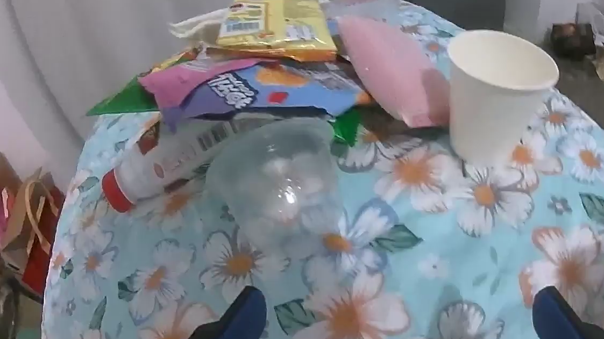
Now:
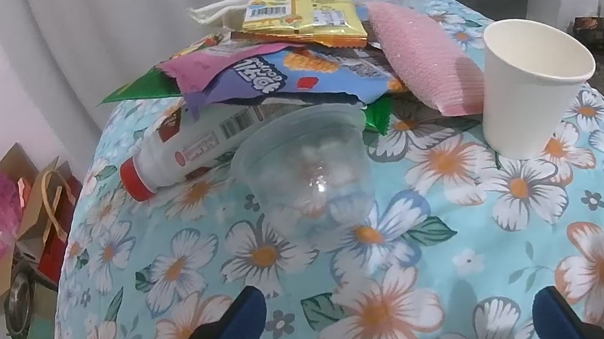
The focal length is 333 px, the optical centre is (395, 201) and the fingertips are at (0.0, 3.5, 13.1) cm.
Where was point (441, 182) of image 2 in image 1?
[409, 191]
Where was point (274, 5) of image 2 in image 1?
[247, 21]
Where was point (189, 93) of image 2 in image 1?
[166, 108]
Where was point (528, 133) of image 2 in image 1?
[495, 141]
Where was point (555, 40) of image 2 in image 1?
[521, 50]
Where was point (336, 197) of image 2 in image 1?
[307, 207]
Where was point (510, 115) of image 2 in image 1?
[476, 125]
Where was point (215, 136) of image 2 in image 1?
[192, 149]
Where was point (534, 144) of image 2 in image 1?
[501, 152]
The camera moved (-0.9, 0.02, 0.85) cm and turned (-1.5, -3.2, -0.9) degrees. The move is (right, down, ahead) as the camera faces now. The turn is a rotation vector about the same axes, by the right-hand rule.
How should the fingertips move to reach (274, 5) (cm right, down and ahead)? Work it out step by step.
Same point in image 1: (247, 21)
Lens distortion: too large to triangulate
Depth by eye ≈ 22.6 cm
Right of the camera ≈ -10.0 cm
Down from the camera ≈ -16.1 cm
Offset = (right, down, depth) - fingertips = (-10.0, -16.1, 22.6) - (0.0, 3.5, 13.1) = (-10.0, -19.6, 9.5) cm
Between the fingers? no
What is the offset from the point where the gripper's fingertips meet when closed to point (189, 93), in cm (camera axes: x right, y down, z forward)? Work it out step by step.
Same point in image 1: (166, 108)
Lens distortion: too large to triangulate
Depth by eye ≈ 15.2 cm
Right of the camera ≈ -11.4 cm
Down from the camera ≈ -6.0 cm
Offset = (right, down, depth) - fingertips = (-11.4, -6.0, 15.2) - (0.0, 3.5, 13.1) = (-11.4, -9.5, 2.1) cm
Between the fingers? no
